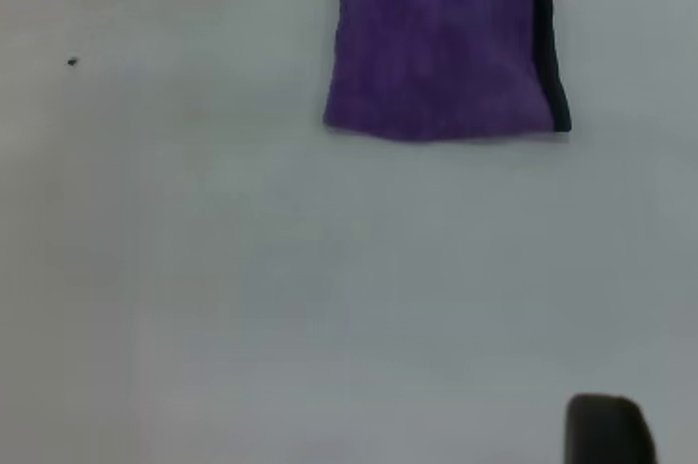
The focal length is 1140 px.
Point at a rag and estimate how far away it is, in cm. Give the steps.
Location: (442, 38)
Edge pixels: (340, 15), (554, 38)
Span in the image = sqrt((554 - 340)^2 + (38 - 15)^2) = 215 px
Actual span: about 10.7 cm
Distance from the camera = focal length * actual span / span in the image = 1140 * 10.7 / 215 = 56.7 cm
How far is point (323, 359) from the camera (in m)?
0.490
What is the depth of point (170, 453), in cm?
47.0
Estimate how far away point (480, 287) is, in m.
0.507
